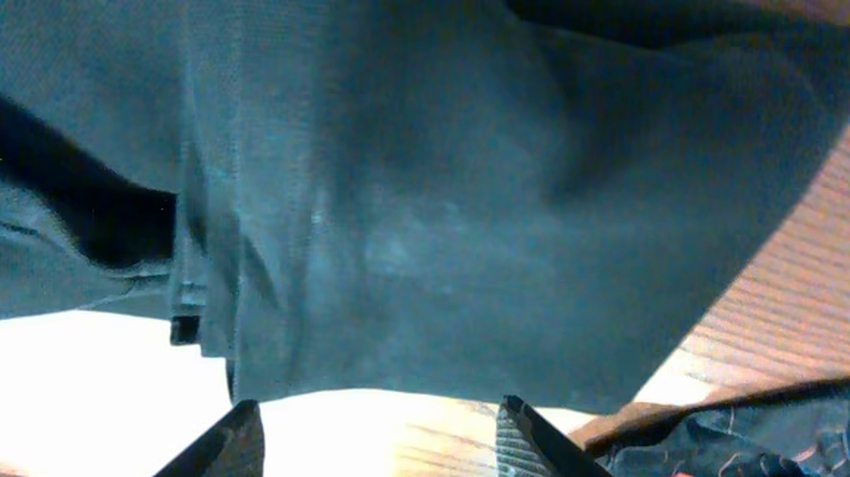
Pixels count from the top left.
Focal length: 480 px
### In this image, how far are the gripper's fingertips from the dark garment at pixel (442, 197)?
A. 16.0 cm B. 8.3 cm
B. 8.3 cm

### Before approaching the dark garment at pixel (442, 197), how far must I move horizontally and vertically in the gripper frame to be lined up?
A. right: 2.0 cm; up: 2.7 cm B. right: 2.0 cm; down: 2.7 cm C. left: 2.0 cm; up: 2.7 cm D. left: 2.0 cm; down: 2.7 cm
A. right: 2.0 cm; up: 2.7 cm

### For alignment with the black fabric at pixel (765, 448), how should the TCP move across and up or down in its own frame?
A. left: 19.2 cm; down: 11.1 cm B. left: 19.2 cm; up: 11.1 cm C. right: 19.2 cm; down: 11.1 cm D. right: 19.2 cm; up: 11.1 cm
C. right: 19.2 cm; down: 11.1 cm

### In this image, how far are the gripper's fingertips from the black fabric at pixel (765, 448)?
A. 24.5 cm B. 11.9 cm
A. 24.5 cm

